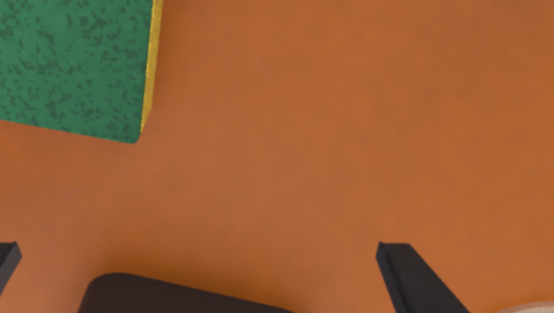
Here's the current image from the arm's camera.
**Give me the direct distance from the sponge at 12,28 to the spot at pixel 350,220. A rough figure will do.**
17 centimeters

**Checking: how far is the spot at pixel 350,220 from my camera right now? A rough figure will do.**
23 centimeters

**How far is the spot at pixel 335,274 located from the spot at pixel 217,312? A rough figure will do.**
7 centimeters

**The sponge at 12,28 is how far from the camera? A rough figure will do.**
14 centimeters

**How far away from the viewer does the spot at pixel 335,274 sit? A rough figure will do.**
25 centimeters

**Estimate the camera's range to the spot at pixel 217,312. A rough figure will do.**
25 centimeters

